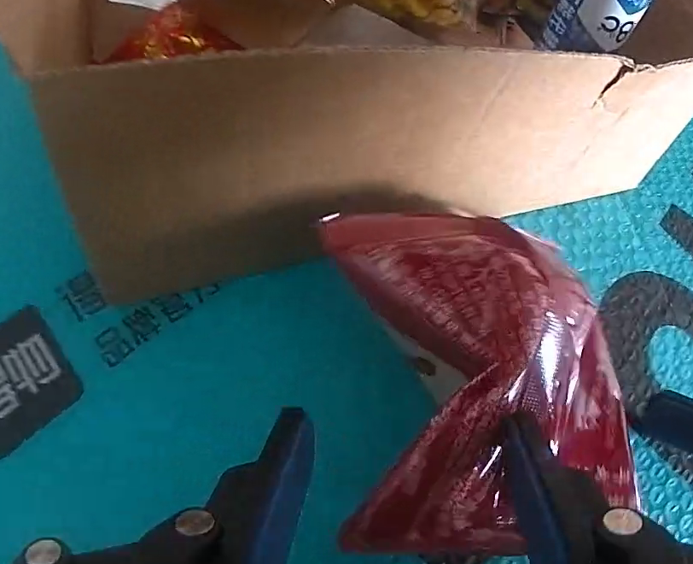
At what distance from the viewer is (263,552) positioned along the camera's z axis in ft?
0.253

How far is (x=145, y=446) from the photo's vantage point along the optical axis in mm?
132

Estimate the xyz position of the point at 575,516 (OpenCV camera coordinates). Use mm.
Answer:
(37, 39, 75)

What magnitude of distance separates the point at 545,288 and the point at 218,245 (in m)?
0.088

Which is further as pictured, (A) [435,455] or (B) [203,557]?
(A) [435,455]

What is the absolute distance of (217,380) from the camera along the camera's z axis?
14.6 cm

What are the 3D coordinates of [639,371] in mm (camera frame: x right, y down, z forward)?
(108, 33, 171)

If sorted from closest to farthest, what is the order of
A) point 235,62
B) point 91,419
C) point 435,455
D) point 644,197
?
point 235,62 → point 435,455 → point 91,419 → point 644,197

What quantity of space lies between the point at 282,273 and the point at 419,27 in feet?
0.375

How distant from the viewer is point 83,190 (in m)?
0.104

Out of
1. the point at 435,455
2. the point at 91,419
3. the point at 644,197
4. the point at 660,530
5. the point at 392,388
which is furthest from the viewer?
the point at 644,197

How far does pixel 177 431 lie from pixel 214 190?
6.6 cm

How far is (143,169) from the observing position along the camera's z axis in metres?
0.105

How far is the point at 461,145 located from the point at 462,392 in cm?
6.6

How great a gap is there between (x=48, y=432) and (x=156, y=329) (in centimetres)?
4.6

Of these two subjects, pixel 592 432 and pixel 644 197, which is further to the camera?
pixel 644 197

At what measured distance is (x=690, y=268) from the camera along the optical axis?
0.204 meters

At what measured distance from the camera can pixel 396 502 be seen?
10.8 cm

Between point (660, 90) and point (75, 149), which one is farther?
point (660, 90)

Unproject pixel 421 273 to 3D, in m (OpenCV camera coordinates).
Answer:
(0.018, -0.002, 0.128)

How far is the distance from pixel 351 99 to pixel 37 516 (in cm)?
13.4

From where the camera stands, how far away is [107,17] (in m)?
0.216

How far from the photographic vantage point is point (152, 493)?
0.414 ft
